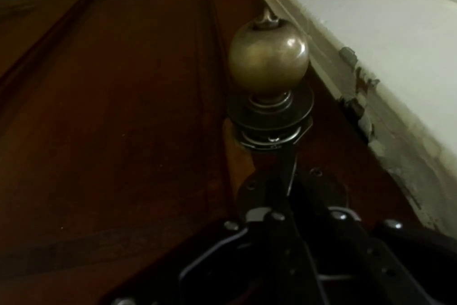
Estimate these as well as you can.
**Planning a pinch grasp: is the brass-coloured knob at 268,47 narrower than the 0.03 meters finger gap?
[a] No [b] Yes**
a

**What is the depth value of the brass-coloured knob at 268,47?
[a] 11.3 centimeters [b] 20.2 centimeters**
b

